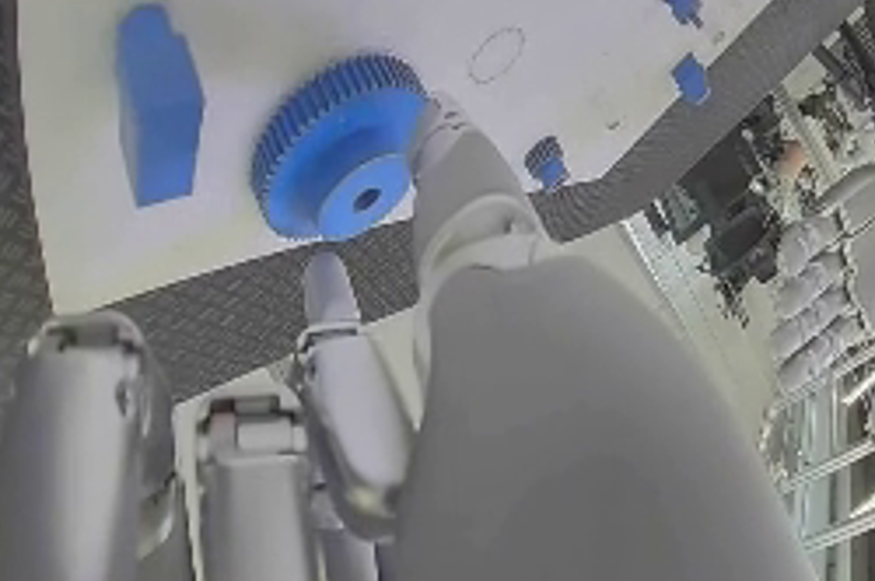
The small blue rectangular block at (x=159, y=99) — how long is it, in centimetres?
3.1 centimetres
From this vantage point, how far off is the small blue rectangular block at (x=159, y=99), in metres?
0.066 metres
